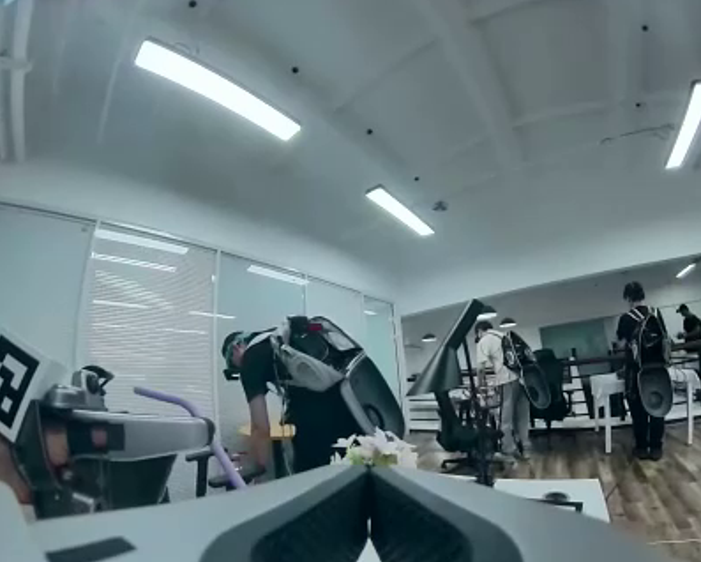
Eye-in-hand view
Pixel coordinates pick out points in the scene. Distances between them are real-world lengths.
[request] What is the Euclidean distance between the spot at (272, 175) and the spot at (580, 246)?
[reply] The distance separating the spot at (272, 175) and the spot at (580, 246) is roughly 14.3ft.
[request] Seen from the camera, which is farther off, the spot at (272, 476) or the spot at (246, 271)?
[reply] Between the spot at (272, 476) and the spot at (246, 271), the greater distance from the camera belongs to the spot at (246, 271).
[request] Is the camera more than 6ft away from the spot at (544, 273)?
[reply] yes
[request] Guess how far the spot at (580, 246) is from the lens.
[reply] The spot at (580, 246) has a depth from the camera of 10.4ft.
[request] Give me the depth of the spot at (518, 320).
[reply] From the lens, the spot at (518, 320) is about 16.7ft away.
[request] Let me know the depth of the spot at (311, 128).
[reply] The range from the camera to the spot at (311, 128) is 9.3ft.
